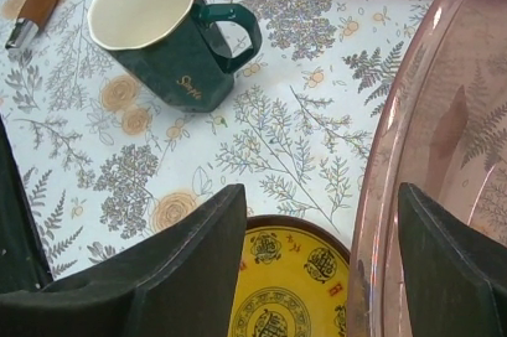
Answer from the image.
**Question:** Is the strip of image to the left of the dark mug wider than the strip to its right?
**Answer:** no

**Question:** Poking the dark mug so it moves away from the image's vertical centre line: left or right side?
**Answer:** right

